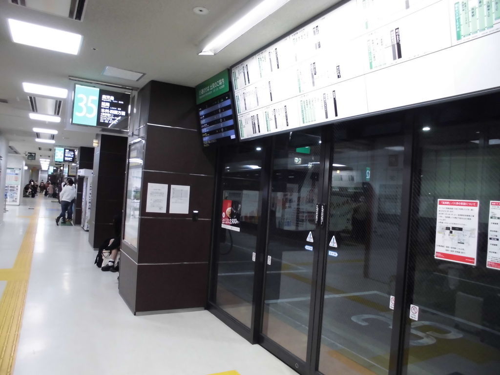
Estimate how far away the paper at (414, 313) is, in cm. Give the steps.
Edges: (414, 304), (413, 320)
Actual size ≈ 10.0 cm
Apparent size = √((414 - 413)² + (320 - 304)²) = 16 px
Focal length ≈ 380 px
Depth = focal length × actual size / apparent size = 380 × 10.0 / 16 = 237.5 cm
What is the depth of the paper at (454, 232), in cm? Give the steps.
Edges: (458, 199), (455, 262)
Actual size ≈ 37.4 cm
Apparent size = √((458 - 455)² + (262 - 199)²) = 63 px
Depth = focal length × actual size / apparent size = 380 × 37.4 / 63 = 225.6 cm
